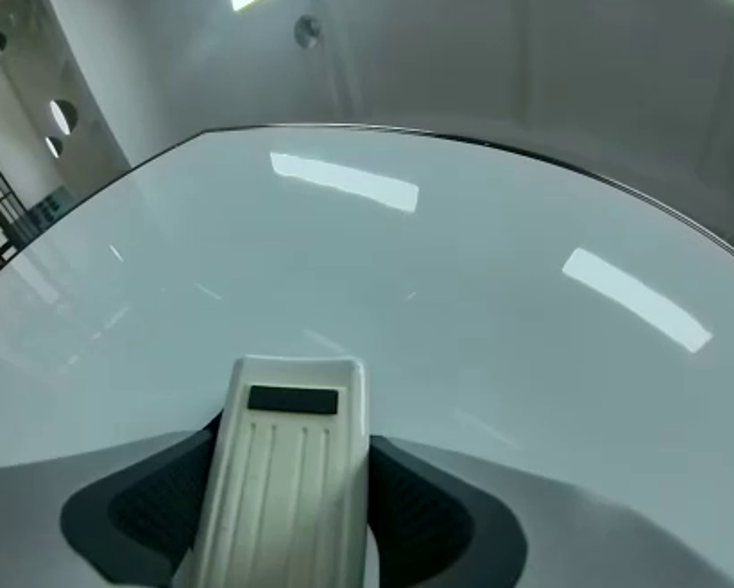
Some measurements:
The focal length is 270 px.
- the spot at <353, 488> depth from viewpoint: 0.070 metres.
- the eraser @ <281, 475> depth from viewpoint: 0.068 metres.
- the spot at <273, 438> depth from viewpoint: 0.074 metres.
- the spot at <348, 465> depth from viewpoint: 0.073 metres.
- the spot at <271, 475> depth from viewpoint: 0.067 metres.
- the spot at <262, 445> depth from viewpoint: 0.072 metres.
